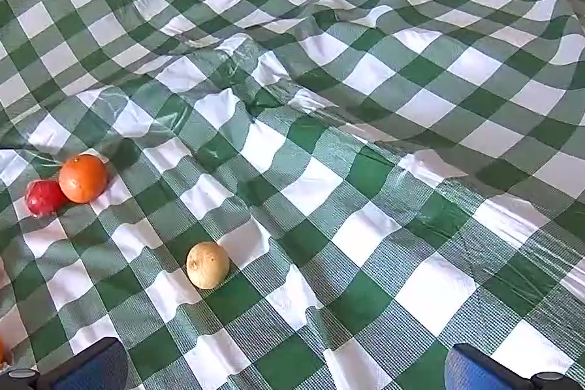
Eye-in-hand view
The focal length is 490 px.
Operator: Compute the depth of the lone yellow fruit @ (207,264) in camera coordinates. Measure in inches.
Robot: The estimated depth of the lone yellow fruit @ (207,264) from the camera is 10.6 inches.
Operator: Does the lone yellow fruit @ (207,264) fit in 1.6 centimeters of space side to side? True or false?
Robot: False.
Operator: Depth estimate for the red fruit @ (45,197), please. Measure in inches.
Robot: The red fruit @ (45,197) is at a depth of 13.4 inches.
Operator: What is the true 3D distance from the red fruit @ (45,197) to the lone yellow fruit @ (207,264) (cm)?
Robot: In the real scene, the red fruit @ (45,197) and the lone yellow fruit @ (207,264) are separated by 16.5 centimeters, point to point.
